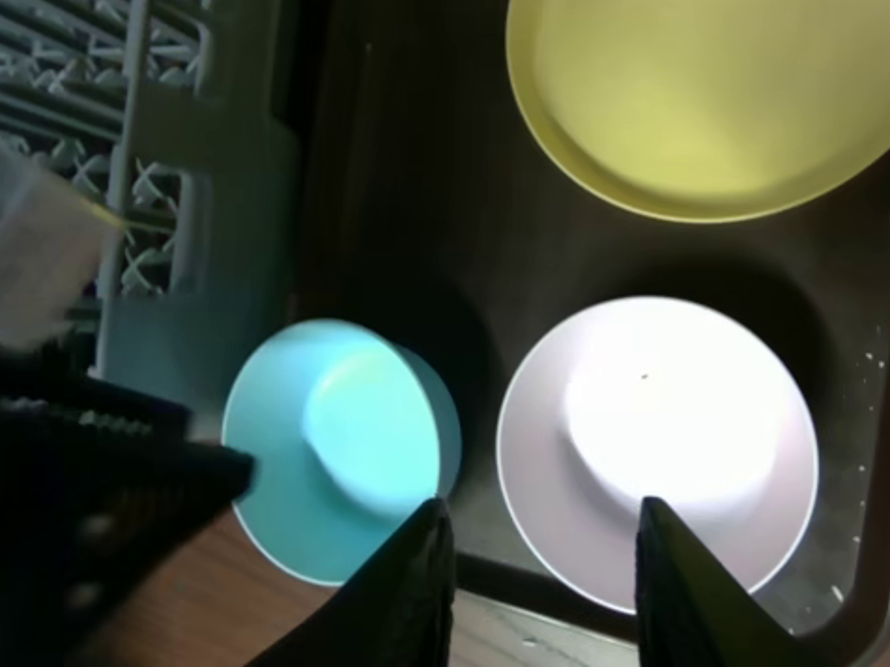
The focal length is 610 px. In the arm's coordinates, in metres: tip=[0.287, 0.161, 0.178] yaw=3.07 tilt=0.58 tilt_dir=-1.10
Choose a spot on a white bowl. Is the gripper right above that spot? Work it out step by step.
White bowl: at (657, 411)
Spot straight below the gripper: (673, 431)
Error right in the image ≈ -0.008 m
Error up in the image ≈ 0.008 m
Image right, in the arm's axes = (cos(yaw), sin(yaw)) = (cos(3.07), sin(3.07)) = (-0.997, 0.072)
Image up, in the arm's axes = (-sin(yaw), cos(yaw)) = (-0.072, -0.997)
Move = error right · image right + error up · image up = -0.008 · (-0.997, 0.072) + 0.008 · (-0.072, -0.997) = (0.007, -0.009) m
Target = tip + move = (0.287, 0.161) + (0.007, -0.009) = (0.294, 0.152) m
Distance to move = √(0.007² + (-0.009)²) = 0.011 m
Lined up (within 0.02 m)? 0.011 < 0.02, so yes
